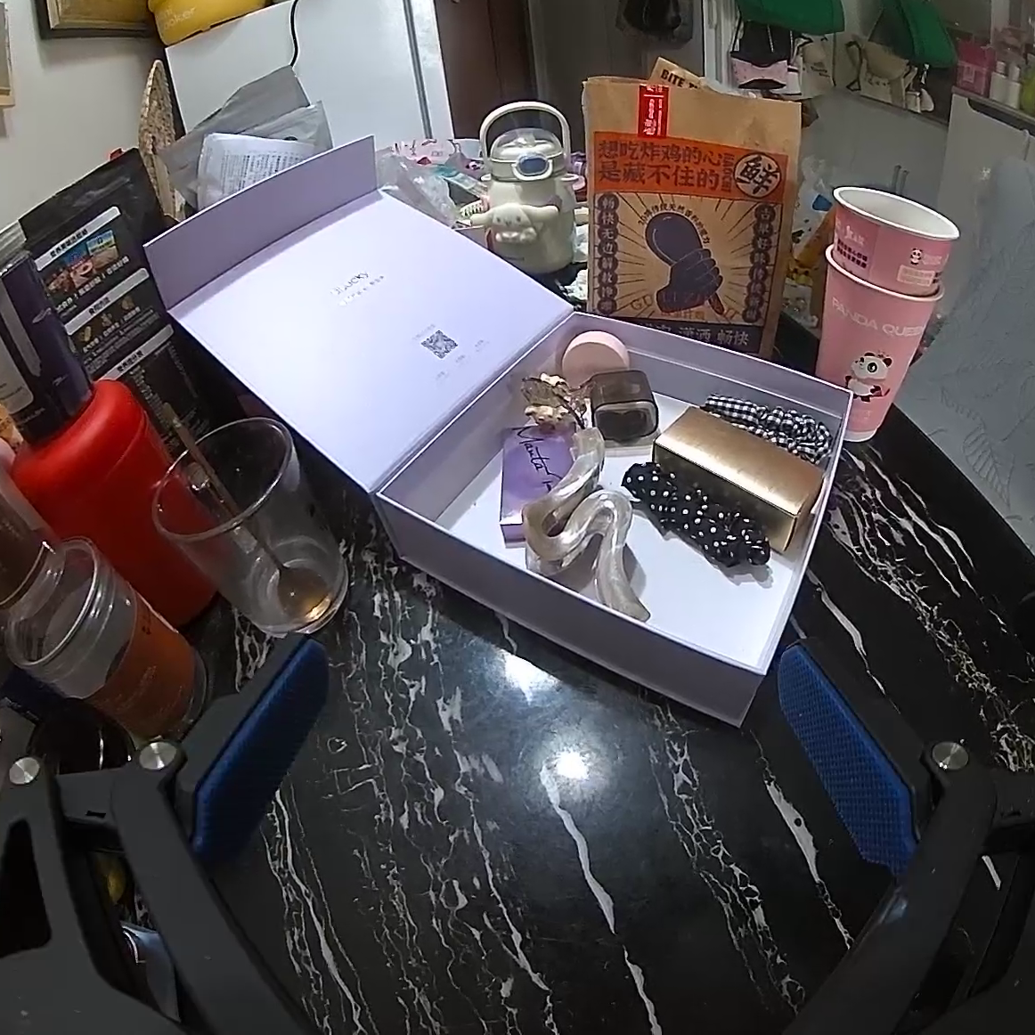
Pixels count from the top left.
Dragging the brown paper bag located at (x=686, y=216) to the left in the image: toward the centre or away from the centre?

toward the centre

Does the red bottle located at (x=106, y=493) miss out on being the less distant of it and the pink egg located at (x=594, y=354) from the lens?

no

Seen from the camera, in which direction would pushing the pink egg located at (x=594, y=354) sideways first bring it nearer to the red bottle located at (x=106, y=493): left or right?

left

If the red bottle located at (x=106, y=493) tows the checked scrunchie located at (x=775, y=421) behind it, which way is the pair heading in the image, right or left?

left

